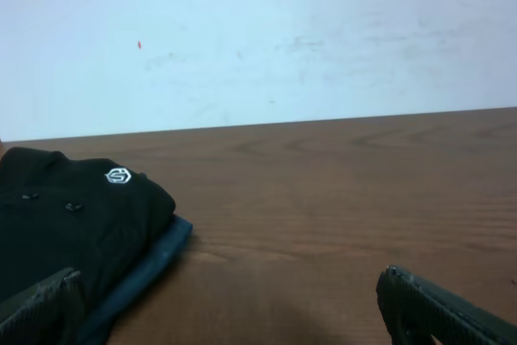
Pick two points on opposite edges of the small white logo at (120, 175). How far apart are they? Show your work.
True size ≈ 2.2 cm
Edge pixels: (105, 175), (130, 175)
Apparent size = 130 - 105 = 25 px
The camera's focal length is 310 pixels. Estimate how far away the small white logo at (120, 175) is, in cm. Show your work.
Distance from the camera = focal length * true size / apparent size = 310 * 2.2 / 25 = 27.3 cm
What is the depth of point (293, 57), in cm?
53.7
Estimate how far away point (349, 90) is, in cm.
56.1
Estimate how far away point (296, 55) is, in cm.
53.5
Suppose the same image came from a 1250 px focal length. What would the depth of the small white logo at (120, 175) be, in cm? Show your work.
Distance from the camera = focal length * true size / apparent size = 1250 * 2.2 / 25 = 110.0 cm
